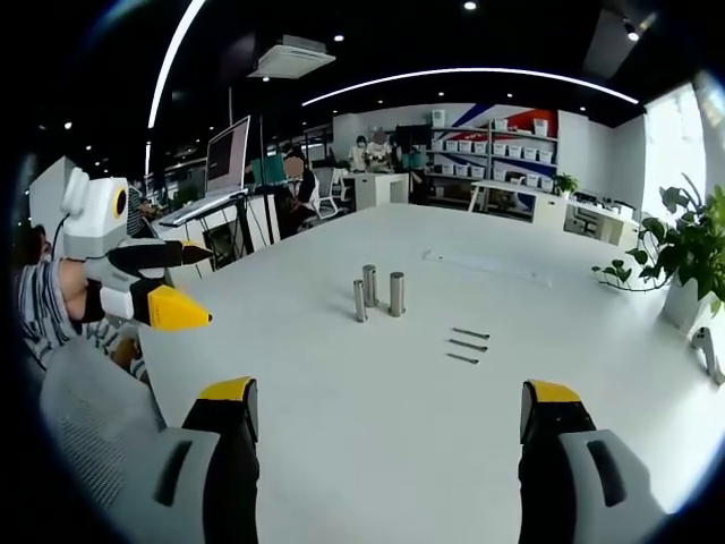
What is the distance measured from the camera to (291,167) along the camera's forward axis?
2.031 metres

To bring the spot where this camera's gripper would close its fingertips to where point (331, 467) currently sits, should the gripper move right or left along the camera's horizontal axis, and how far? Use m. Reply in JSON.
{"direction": "left", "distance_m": 0.043}

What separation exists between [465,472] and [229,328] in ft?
1.214

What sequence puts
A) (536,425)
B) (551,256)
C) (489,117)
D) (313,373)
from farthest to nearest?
(489,117) > (551,256) > (313,373) > (536,425)

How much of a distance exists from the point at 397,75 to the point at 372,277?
4759 millimetres

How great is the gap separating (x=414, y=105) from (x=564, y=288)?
19.697 ft

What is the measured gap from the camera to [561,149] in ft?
10.509

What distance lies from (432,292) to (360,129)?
21.105 ft

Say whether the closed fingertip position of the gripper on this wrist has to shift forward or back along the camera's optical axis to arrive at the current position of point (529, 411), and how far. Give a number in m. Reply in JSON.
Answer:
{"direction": "back", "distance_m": 0.051}

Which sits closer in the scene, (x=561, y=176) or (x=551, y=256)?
(x=551, y=256)

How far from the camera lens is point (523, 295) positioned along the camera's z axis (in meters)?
0.388

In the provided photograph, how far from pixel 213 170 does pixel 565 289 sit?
1152 millimetres

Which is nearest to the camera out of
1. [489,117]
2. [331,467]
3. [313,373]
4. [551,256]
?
[331,467]

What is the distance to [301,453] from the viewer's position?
0.547 feet

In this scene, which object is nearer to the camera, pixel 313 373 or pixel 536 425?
pixel 536 425

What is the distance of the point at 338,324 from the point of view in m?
0.340

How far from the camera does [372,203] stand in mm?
3588

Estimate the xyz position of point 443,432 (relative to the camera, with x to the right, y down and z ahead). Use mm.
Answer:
(62, 143, 185)

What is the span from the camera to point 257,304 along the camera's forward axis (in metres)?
0.391

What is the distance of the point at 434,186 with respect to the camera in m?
5.158

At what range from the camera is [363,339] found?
1.024ft

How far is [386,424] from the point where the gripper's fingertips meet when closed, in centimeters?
10.6

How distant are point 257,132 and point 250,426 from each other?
85.68 inches

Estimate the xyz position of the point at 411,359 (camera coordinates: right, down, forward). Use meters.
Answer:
(0.041, 0.097, 0.275)

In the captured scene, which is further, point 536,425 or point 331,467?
point 331,467

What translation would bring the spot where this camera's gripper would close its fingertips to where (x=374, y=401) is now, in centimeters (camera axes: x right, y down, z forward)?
(-0.7, 6.4, 9.8)

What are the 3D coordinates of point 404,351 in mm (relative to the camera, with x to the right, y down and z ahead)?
(34, 91, 288)
